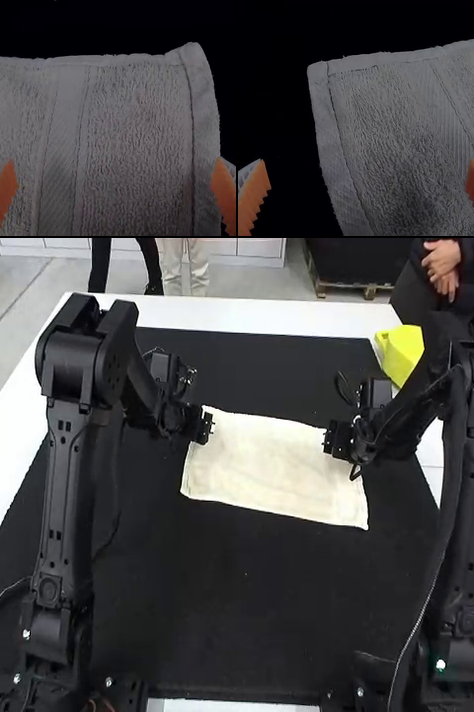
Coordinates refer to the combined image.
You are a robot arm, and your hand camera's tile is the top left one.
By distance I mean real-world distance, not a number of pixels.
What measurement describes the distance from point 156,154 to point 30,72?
88mm

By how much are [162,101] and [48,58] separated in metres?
0.075

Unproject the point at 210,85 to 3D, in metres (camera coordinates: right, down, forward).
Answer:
(0.048, -0.017, 0.131)

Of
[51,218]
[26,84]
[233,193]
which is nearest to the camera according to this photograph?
[233,193]

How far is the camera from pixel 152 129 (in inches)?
5.16

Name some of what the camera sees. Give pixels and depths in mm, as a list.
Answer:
- towel [136, 133]: 131 mm

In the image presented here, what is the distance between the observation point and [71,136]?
13.6 centimetres

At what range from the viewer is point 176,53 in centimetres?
14.4

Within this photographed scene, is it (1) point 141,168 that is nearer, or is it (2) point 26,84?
(1) point 141,168

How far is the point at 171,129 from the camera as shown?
5.09 inches

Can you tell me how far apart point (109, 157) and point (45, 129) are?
0.038 metres

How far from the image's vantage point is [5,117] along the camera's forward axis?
0.476 ft

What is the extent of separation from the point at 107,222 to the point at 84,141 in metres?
0.042

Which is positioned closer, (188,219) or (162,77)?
(188,219)

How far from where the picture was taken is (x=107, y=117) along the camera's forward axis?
137 mm

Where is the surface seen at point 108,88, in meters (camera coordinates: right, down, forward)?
(-0.005, -0.015, 0.143)

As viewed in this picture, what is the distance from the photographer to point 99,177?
0.125 meters

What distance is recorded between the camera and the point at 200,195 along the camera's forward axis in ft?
0.376
